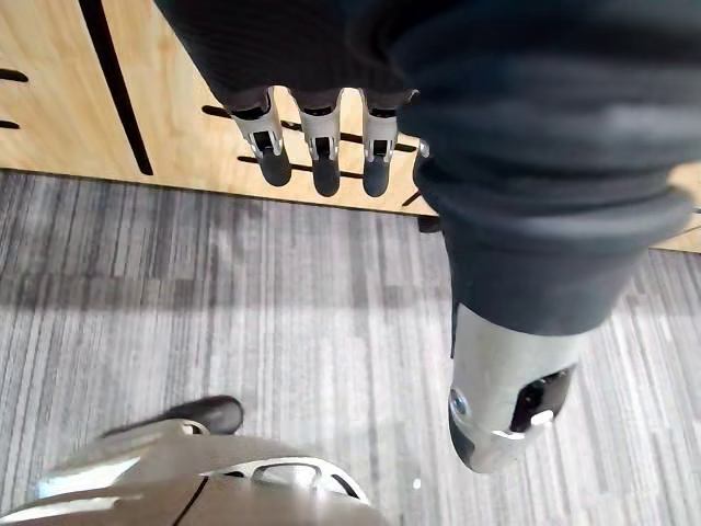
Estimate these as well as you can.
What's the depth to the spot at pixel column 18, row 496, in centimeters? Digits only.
42.0
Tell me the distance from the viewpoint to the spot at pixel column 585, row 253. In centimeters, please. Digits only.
6.1
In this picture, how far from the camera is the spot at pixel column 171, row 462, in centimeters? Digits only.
19.0
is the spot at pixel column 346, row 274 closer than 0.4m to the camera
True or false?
false
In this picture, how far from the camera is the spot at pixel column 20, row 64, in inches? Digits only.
12.8
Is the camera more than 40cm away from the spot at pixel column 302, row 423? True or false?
true
